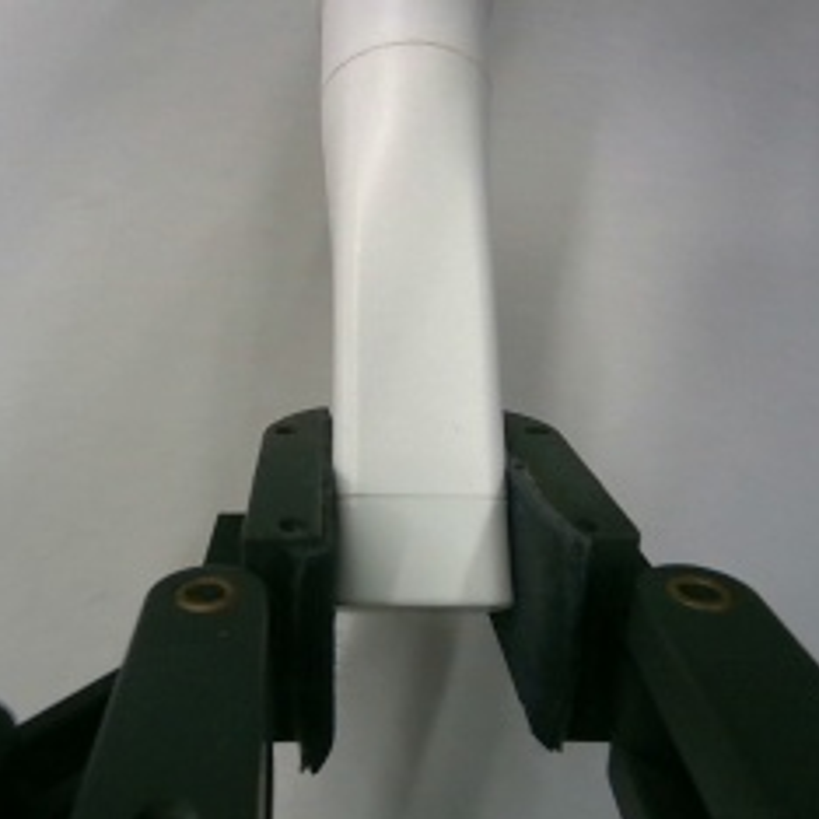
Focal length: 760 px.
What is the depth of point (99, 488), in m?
0.15
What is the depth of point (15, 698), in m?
0.13
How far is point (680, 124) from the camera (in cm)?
17.1
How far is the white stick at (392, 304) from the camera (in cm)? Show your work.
True span ≈ 2.1 cm
Edge pixels: (338, 307), (492, 301)
Span in the image = √((492 − 338)² + (307 − 301)²) = 154 px
Distance = focal length × true span / span in the image = 760 × 2.1 / 154 = 10.4 cm
